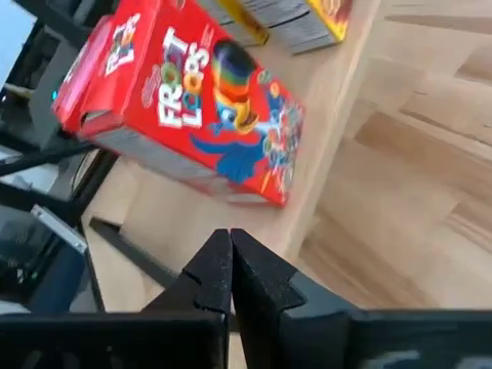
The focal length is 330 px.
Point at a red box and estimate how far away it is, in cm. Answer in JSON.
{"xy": [186, 107], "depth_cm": 15.4}
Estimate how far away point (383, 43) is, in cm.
36.9
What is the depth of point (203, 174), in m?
0.17
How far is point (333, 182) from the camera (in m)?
0.35
